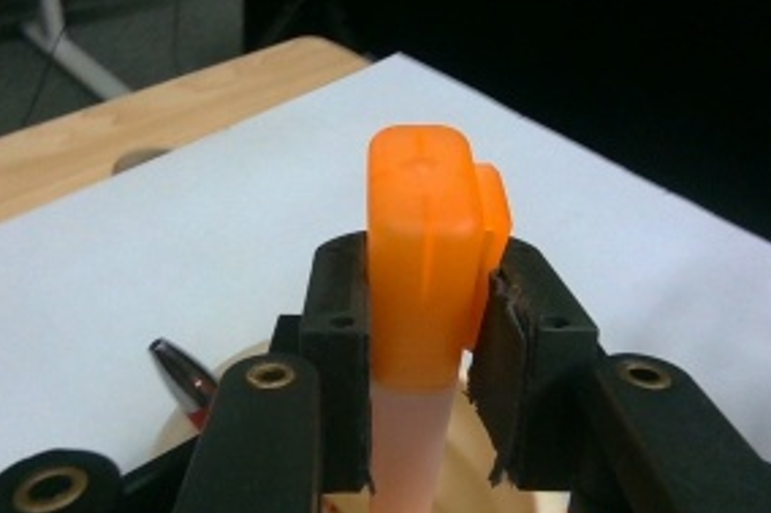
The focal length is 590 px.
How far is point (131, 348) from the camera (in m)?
0.260
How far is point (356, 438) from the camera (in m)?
0.081
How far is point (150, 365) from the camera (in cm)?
25.6
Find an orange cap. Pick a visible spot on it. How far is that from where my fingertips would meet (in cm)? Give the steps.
Where the fingertips would meet: pixel (416, 302), depth ~ 11.4 cm
Orange cap: pixel (435, 196), depth ~ 9.1 cm
Forward = object depth - fingertip depth = 9.1 - 11.4 = -2.3 cm
Right of the fingertips ~ 0.1 cm
Down from the fingertips ~ -1.8 cm
Distance = sqrt(forward**2 + right**2 + down**2) = sqrt((-2.3)**2 + 0.1**2 + (-1.8)**2) = 2.9 cm
